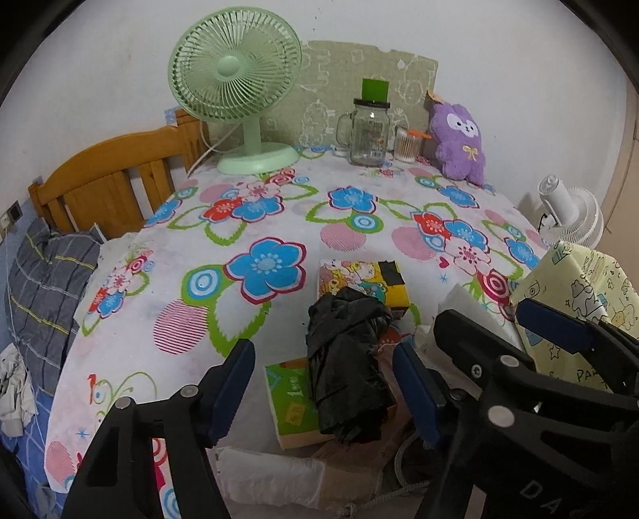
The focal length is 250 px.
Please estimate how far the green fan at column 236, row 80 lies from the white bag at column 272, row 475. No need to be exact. Looks like 0.44 m.
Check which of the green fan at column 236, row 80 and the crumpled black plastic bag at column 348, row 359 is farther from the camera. Farther: the green fan
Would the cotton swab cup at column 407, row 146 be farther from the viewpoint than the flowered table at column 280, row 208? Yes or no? yes
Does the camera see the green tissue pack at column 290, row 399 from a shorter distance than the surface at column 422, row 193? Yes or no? yes
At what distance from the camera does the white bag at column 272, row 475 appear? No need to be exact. It's about 0.10 m away.
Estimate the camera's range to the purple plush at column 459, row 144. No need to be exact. Estimated at 0.42 m.
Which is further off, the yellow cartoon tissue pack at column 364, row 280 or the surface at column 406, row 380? That's the yellow cartoon tissue pack at column 364, row 280.
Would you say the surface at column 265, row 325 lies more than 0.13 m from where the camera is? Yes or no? yes
